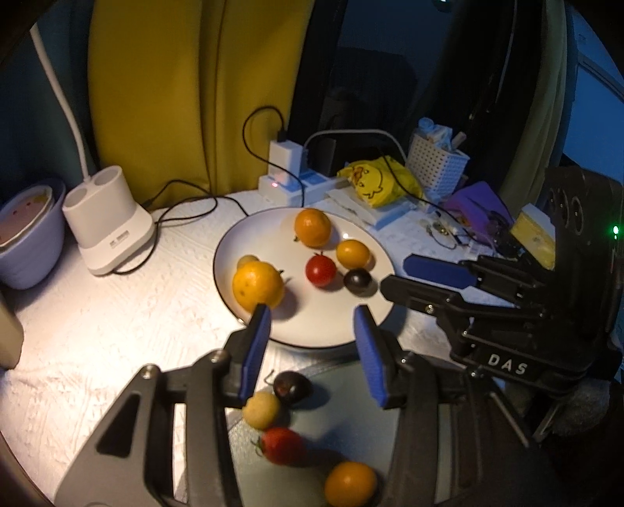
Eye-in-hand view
the depth at the dark plum at 358,281? [m]
Answer: 0.222
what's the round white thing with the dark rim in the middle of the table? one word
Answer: plate
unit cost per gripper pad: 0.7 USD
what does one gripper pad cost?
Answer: One gripper pad costs 0.7 USD.
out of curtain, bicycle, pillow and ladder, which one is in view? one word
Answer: curtain
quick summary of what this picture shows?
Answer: A gripper reaches over a table where small round fruits sit on a white plate and a grey surface, with cables and a yellow curtain behind.
Depth reading at the grey dish at 351,410? [m]
Answer: 0.151
